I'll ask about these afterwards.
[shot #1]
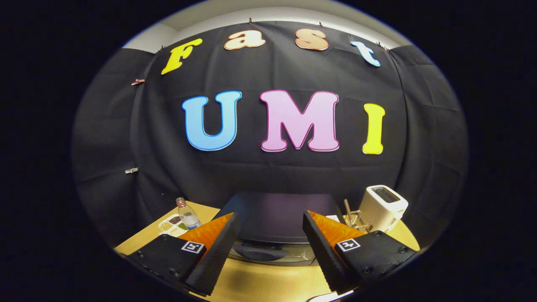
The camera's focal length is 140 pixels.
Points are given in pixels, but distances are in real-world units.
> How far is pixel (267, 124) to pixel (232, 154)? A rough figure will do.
Around 9 inches.
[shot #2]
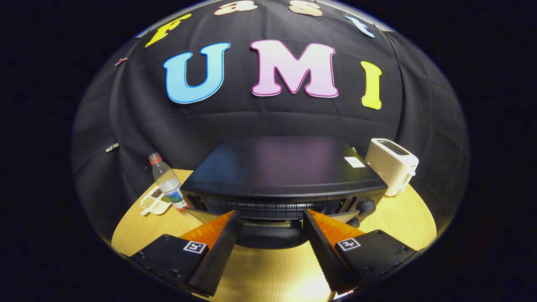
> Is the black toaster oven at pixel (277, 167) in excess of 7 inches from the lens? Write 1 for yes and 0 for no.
1
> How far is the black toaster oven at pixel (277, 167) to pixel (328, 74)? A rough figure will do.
Around 20 inches.
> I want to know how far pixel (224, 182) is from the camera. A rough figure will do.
Around 8 inches.
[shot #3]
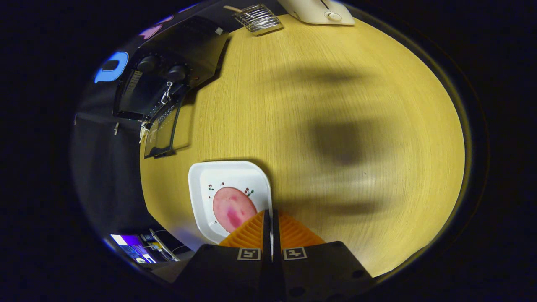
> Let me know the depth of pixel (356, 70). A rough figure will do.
Around 4 inches.
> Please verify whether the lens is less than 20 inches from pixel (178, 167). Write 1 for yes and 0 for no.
1
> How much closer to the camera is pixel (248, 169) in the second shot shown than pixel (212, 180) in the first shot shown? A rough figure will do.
16 inches.
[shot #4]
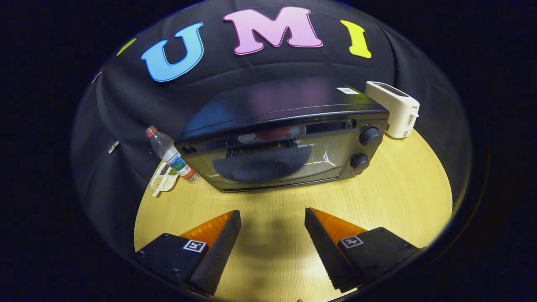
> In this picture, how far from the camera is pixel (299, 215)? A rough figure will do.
Around 9 inches.
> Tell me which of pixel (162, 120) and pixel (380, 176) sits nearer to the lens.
Pixel (380, 176).
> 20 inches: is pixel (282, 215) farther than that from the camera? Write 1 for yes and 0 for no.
0
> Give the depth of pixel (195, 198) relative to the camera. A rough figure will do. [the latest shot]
Around 11 inches.
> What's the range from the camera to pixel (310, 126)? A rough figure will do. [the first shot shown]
Around 22 inches.
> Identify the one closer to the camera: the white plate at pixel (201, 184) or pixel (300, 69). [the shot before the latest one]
Pixel (300, 69).
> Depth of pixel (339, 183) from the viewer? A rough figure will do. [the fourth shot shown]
Around 10 inches.
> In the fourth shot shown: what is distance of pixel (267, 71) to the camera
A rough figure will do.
Around 19 inches.
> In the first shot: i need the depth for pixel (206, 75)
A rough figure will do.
Around 21 inches.
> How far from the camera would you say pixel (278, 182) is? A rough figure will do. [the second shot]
Around 7 inches.
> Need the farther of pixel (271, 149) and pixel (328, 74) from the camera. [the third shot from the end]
Pixel (328, 74).
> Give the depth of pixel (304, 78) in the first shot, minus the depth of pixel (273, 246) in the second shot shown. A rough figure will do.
17 inches.
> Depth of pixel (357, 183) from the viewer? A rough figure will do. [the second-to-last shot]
Around 5 inches.
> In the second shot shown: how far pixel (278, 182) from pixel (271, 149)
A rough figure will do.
Around 5 inches.
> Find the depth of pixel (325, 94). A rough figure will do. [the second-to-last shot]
Around 5 inches.
